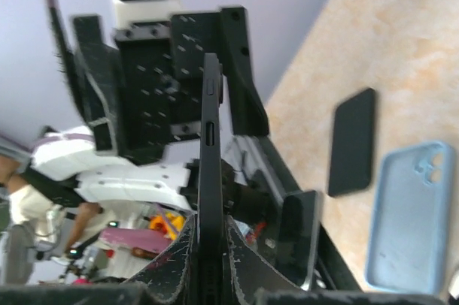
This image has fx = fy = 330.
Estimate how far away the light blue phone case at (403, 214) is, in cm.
32.6
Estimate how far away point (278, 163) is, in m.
0.601
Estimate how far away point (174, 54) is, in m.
0.252
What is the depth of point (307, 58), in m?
0.639
